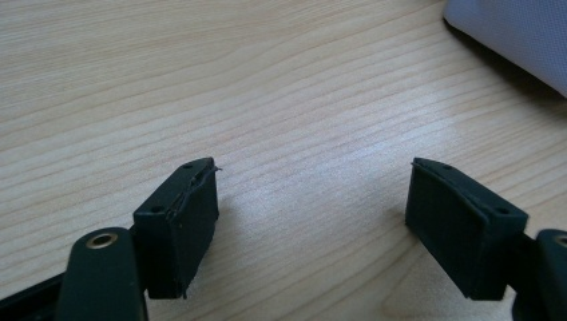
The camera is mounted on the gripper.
Quick one: pixel <424, 19> or the case at <514, 34>, which is farther out from the camera?
A: pixel <424, 19>
B: the case at <514, 34>
A
Find the depth of pixel <515, 74>.
A: 14 cm
B: 43 cm
C: 25 cm
A
I need the actual distance from the case at <514, 34> to pixel <256, 62>, not the on-screen one.
A: 12 cm
B: 6 cm
A
Camera distance of pixel <258, 129>?
A: 8 cm
B: 5 cm
C: 13 cm
C
depth of pixel <183, 171>
A: 2 cm
B: 5 cm
C: 8 cm
C
Estimate the distance from the camera to pixel <76, 221>.
A: 6 cm
B: 11 cm
B
At what distance from the camera does pixel <207, 111> appear?
A: 9 cm
B: 13 cm
C: 18 cm
D: 7 cm
B
what is distance between pixel <207, 111> and pixel <424, 19>
A: 13 cm
B: 5 cm
C: 8 cm
D: 3 cm
A
